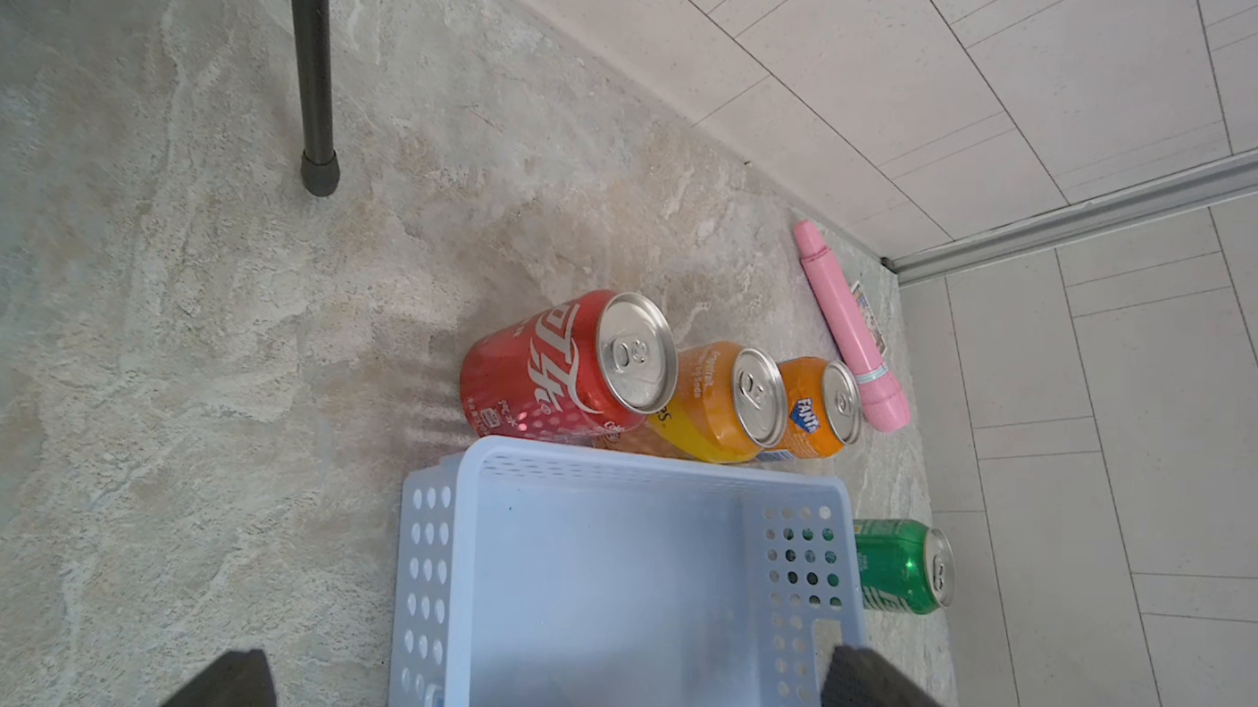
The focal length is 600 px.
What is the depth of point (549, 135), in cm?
42.9
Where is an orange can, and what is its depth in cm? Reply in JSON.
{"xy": [823, 430], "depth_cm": 37.9}
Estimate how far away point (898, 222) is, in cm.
75.0
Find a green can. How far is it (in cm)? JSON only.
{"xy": [901, 550], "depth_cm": 43.3}
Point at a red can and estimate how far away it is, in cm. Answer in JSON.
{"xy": [568, 378], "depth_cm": 26.6}
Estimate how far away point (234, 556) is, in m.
0.252
